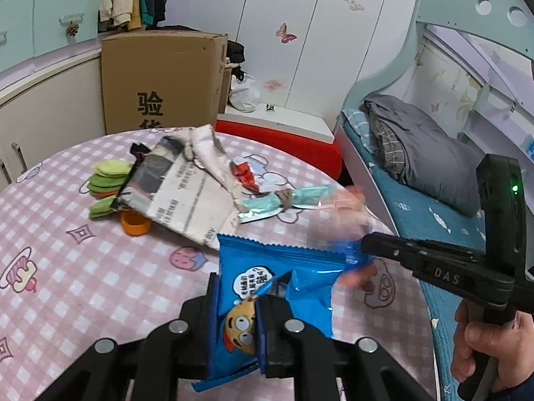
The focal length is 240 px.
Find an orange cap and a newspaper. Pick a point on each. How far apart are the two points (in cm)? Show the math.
Orange cap: pixel (136, 225), depth ≈ 21.0 cm
Newspaper: pixel (173, 188), depth ≈ 21.6 cm
Difference in the image plane ≈ 4.8 cm
Depth difference = 21.6 - 21.0 = 0.6 cm
Total distance = √(difference in the image plane² + depth difference²) = √(4.8² + 0.6²) = 4.8 cm
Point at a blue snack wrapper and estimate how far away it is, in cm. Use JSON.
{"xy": [302, 276], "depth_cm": 10.6}
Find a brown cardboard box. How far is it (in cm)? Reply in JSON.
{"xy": [160, 80], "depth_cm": 73.4}
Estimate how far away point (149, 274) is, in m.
0.192
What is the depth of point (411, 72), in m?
1.068
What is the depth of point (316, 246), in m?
0.244
